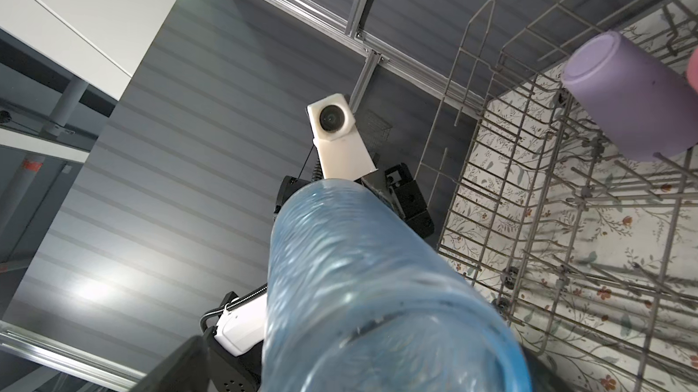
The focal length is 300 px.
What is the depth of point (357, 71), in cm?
90.9
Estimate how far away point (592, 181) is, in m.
0.415
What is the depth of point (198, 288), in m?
0.773
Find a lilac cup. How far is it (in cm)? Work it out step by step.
Position in the image: (639, 101)
Opposite edges: (587, 42), (684, 150)
Size in pixels = √((684 − 587)² + (150 − 42)²) = 145 px
Physical size ≈ 14.5 cm
Depth = focal length × physical size ÷ size in pixels = 300 × 14.5 ÷ 145 = 30.0 cm
